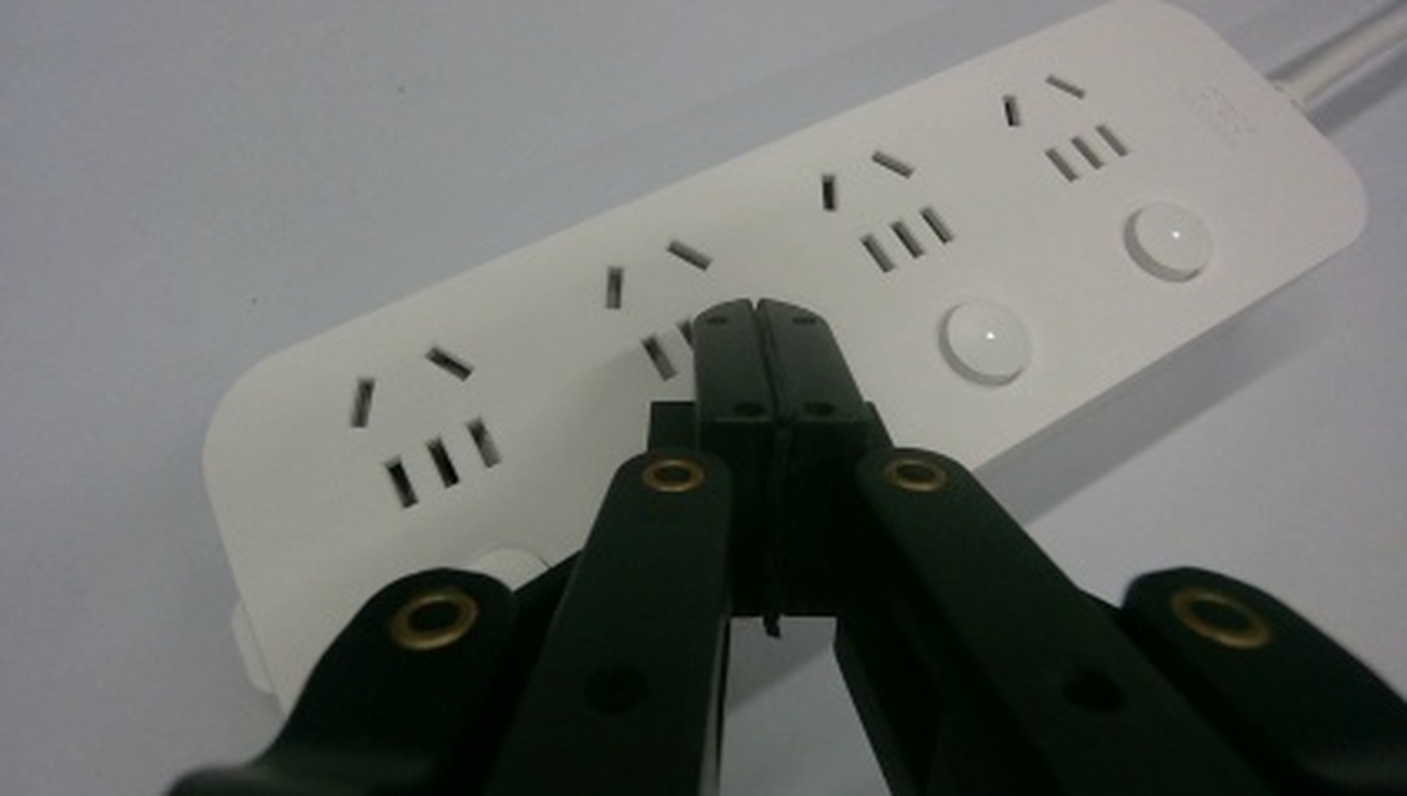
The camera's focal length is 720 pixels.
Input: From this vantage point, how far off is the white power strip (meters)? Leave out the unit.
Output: 0.128
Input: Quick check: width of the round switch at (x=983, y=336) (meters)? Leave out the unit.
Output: 0.015
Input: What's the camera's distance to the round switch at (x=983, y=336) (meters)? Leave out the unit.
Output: 0.117
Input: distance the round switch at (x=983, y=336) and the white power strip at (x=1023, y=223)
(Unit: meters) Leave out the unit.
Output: 0.026
